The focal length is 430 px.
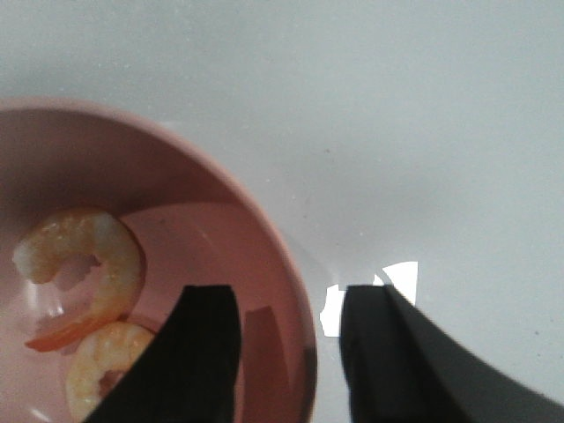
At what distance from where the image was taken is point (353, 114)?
0.543 ft

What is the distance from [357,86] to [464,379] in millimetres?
117

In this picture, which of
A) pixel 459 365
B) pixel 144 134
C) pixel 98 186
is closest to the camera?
pixel 459 365

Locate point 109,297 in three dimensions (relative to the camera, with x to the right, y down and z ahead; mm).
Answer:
(-63, 36, 163)

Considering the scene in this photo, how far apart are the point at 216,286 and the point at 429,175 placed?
0.10 m

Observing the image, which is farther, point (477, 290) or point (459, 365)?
point (477, 290)

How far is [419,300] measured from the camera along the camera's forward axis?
0.565 ft

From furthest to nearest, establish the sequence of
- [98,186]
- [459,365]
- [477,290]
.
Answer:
[477,290], [98,186], [459,365]

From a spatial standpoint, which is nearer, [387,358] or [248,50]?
[387,358]

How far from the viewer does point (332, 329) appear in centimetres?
17.4

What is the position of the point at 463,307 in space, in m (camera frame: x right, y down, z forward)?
(0.073, 0.042, 0.172)

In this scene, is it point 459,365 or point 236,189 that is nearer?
point 459,365

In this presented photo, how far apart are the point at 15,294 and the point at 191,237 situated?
6.8 centimetres

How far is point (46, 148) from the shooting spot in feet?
0.41

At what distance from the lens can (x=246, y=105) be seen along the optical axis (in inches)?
6.47

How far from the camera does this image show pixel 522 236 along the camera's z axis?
6.64 inches

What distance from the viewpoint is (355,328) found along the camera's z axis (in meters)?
0.10

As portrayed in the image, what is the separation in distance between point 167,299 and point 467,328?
118 millimetres

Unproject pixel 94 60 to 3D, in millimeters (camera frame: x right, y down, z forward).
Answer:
(-69, -53, 164)

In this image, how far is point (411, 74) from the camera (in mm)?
163

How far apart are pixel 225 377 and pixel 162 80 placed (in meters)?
0.12

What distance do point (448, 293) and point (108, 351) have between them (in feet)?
0.43

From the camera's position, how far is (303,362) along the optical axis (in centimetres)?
16.1
